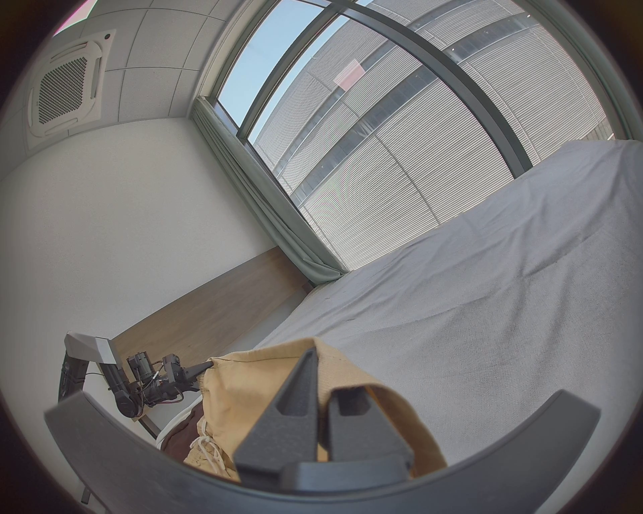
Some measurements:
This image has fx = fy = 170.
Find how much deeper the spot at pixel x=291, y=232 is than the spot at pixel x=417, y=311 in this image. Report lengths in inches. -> 36.7 inches.
